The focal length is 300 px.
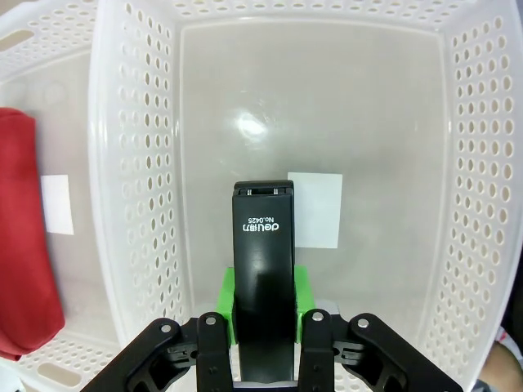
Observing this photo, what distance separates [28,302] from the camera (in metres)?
0.187

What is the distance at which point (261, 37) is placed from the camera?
0.173 metres

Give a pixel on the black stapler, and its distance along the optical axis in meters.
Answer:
(264, 270), 0.125 meters

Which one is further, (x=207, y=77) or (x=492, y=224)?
(x=207, y=77)

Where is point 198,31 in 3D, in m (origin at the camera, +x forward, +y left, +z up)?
(0.176, 0.043, 0.116)

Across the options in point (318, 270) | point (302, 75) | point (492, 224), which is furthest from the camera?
point (318, 270)

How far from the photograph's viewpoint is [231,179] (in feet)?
0.637

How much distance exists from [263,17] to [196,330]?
0.183m

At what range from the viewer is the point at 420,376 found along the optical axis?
0.224 feet

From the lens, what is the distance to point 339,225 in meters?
0.192

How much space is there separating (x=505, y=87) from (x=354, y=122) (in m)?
0.099

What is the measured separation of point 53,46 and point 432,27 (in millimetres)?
276

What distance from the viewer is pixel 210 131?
0.189m

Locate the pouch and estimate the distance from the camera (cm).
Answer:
[24,245], 18.8 cm

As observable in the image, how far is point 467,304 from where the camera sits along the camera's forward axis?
14.7 cm

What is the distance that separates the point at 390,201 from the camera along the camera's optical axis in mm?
186

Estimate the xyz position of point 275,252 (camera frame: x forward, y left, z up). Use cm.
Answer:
(12.5, -0.6, -2.1)

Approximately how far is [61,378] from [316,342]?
0.784ft

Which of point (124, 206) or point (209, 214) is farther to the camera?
point (209, 214)
